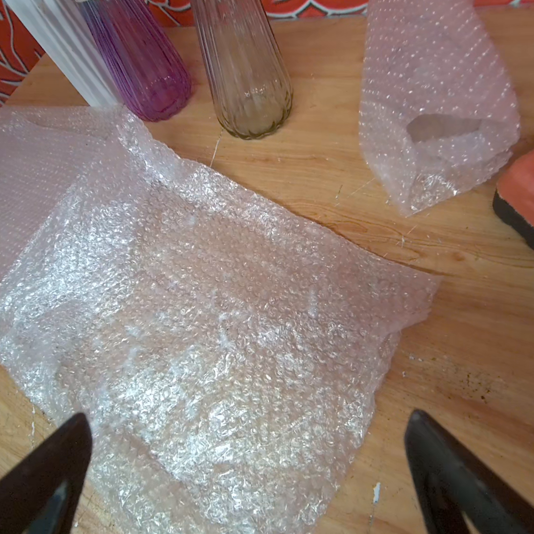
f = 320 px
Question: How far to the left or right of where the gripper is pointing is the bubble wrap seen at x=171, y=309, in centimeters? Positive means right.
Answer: -8.7

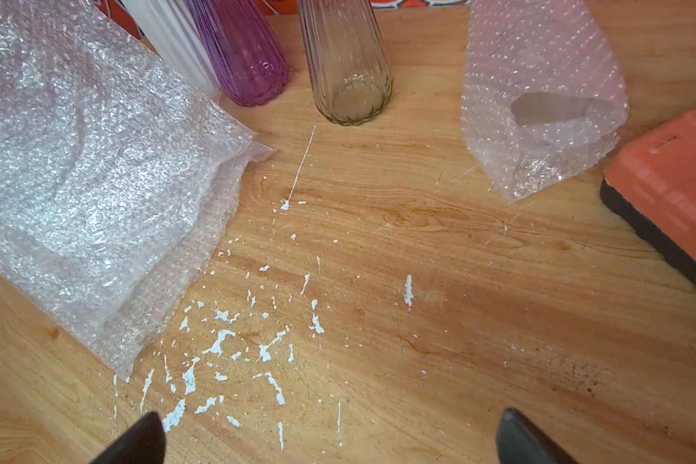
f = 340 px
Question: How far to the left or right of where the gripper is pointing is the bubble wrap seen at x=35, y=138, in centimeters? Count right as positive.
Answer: -28.9

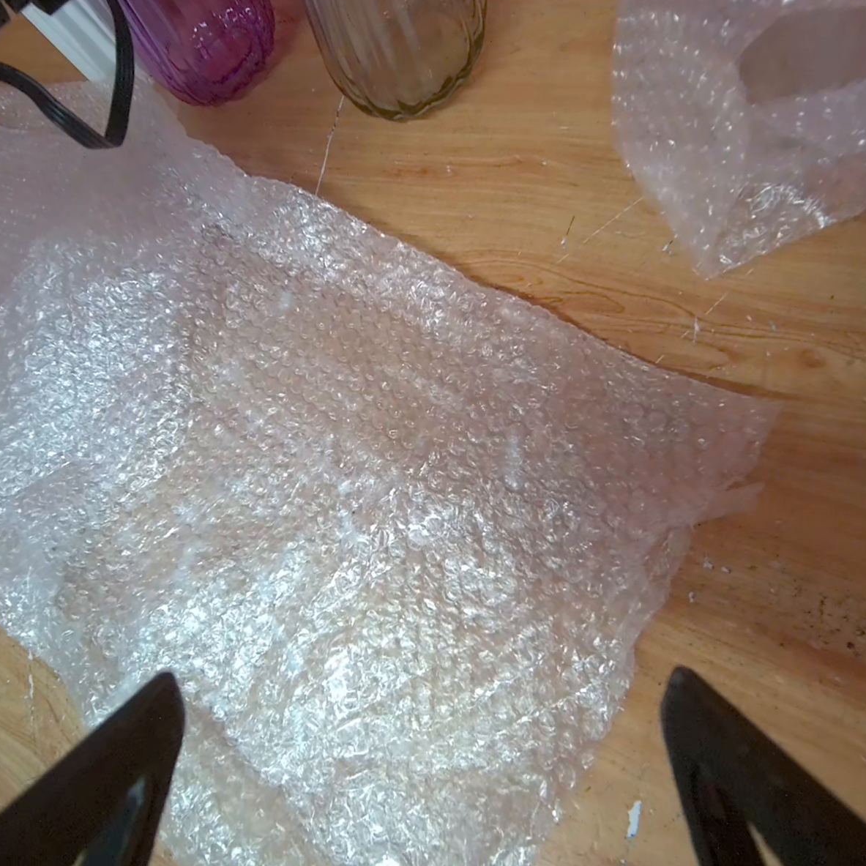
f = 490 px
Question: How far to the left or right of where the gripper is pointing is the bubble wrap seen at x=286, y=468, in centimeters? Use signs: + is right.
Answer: -8.1

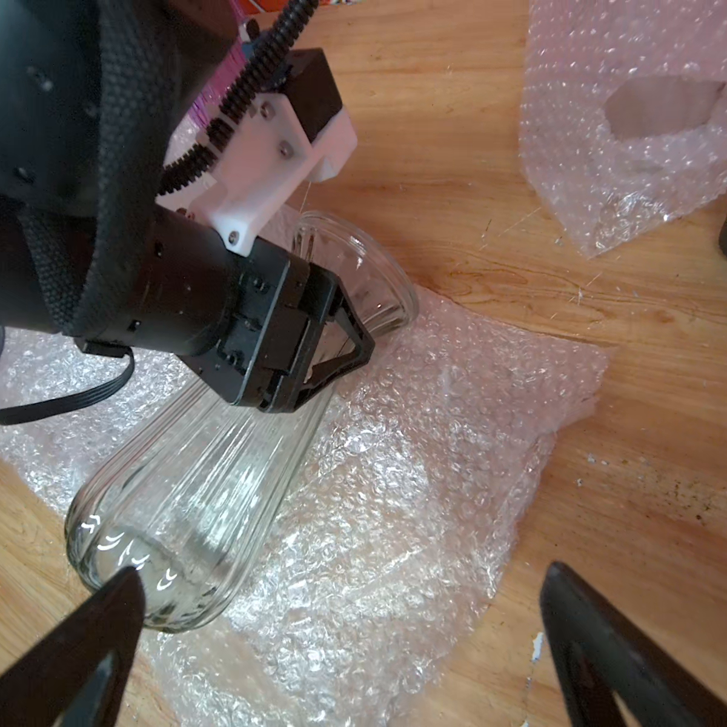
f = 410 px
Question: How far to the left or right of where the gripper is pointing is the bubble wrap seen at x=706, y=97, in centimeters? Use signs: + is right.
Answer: +15.8

